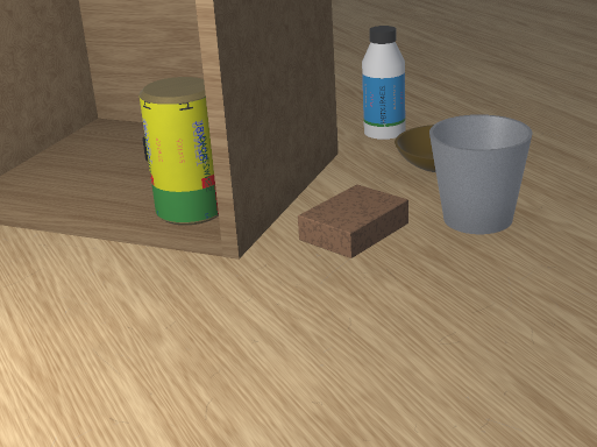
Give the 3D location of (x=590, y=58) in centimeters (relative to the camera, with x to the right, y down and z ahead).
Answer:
(41.6, -23.5, 129.5)

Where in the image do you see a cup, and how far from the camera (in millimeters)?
(480,174), 793 millimeters

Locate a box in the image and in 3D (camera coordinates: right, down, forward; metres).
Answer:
[353, 220], at (0.048, -0.003, 0.813)

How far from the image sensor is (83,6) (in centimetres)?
106.9

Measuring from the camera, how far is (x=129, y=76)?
108.6cm

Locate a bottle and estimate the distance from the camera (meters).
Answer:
(383,85), 1.028 meters

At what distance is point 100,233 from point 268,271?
0.176 m

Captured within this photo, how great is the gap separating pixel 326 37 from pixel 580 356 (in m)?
0.448

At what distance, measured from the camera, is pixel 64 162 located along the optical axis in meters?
1.005

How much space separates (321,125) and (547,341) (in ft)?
1.265

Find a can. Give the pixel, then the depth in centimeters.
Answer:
(179, 150), 81.1 centimeters

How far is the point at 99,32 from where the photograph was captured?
107.5 cm

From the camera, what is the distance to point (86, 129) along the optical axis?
1.095 m

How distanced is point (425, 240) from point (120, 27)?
0.461 m

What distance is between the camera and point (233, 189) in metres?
0.788

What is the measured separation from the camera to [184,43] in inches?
40.90

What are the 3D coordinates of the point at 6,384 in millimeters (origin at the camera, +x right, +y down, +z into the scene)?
(-207, 114, 667)

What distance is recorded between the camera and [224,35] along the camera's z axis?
73.9cm
